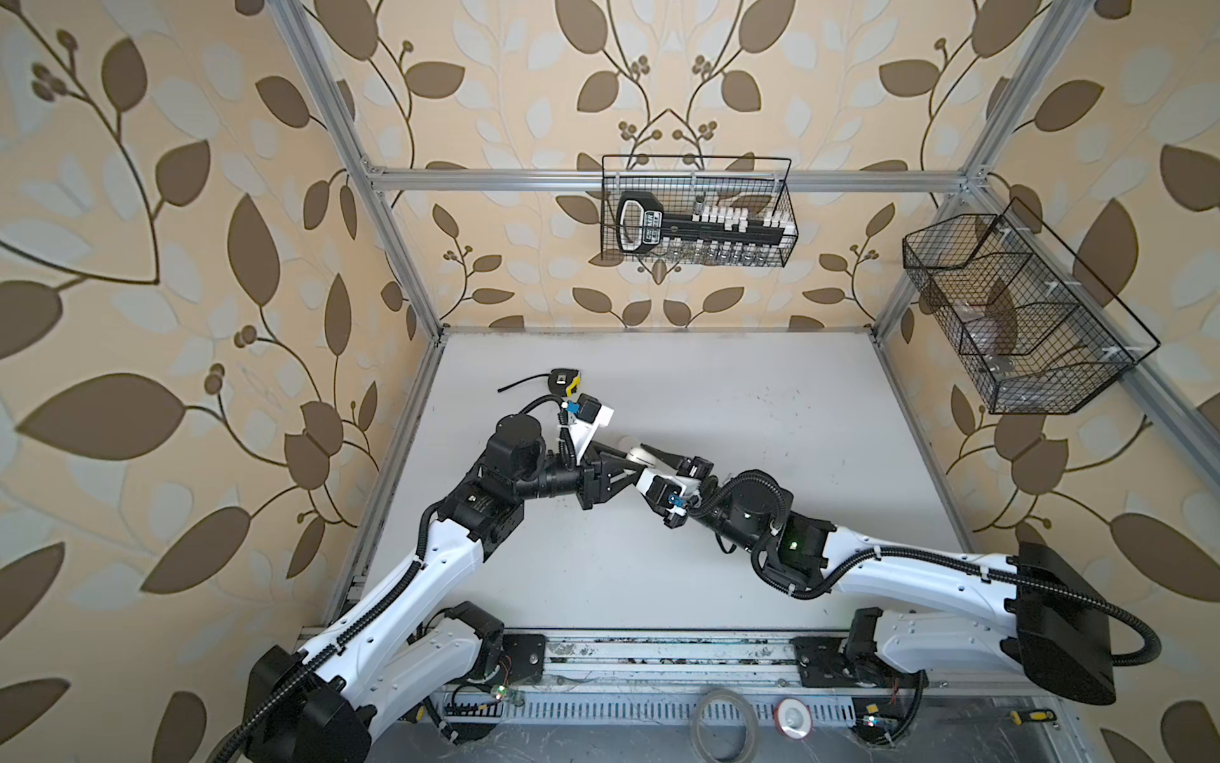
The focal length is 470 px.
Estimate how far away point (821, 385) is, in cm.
111.0
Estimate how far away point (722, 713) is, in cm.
71.1
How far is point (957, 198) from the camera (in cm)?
94.2
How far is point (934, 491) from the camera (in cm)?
94.2
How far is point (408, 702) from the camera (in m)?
0.530
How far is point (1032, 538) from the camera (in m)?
0.804
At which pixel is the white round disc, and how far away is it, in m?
(793, 718), 0.700 m
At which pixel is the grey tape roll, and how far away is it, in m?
(710, 696), 0.688 m
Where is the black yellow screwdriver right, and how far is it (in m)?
(1035, 714), 0.696 m
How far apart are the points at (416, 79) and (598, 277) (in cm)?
51.7
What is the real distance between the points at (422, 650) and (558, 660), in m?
0.266
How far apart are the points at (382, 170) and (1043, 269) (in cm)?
117.8
